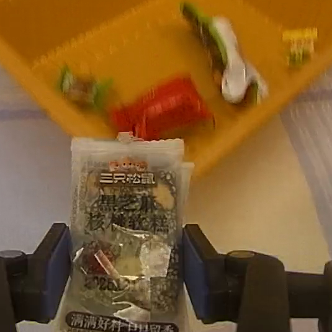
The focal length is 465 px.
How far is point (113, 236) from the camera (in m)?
0.15
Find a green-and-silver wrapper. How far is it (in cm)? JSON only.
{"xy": [226, 52], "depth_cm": 34.8}
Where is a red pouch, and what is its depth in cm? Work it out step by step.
Location: (161, 114)
Edge pixels: (129, 133), (199, 94)
Apparent span = √((199 − 129)² + (133 − 94)²) = 80 px
True span ≈ 5.4 cm
Distance = focal length × true span / apparent span = 465 × 5.4 / 80 = 31.4 cm
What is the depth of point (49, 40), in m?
0.38
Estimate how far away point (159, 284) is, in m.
0.14
